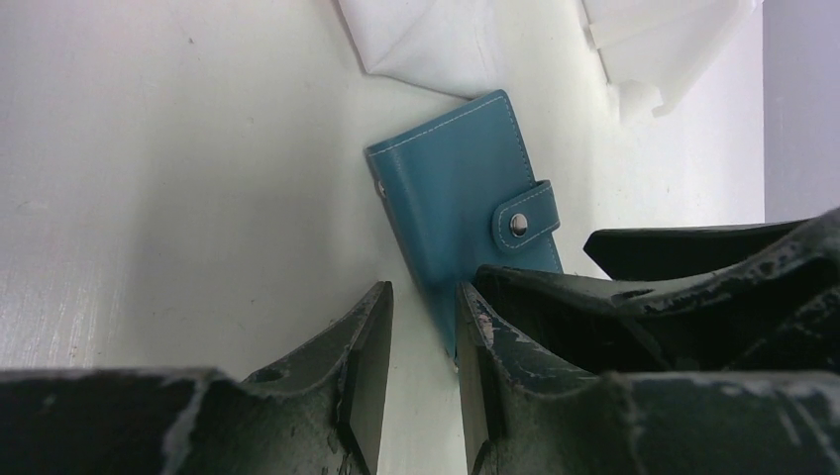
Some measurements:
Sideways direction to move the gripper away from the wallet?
left
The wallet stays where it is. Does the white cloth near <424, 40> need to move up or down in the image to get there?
down
